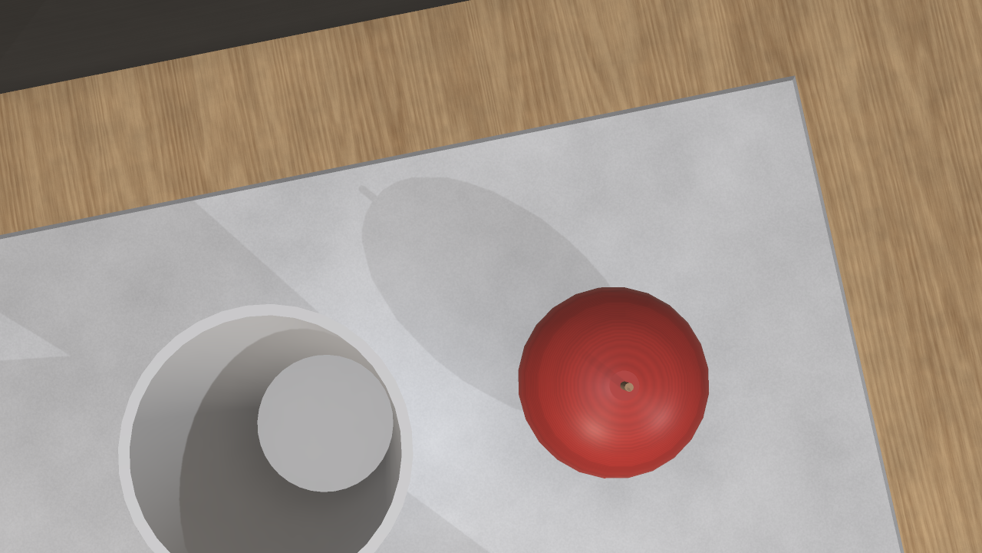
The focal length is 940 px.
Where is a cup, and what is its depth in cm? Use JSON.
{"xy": [265, 438], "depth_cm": 33.3}
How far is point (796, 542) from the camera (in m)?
0.334
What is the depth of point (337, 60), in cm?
118.8
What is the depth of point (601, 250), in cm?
34.1
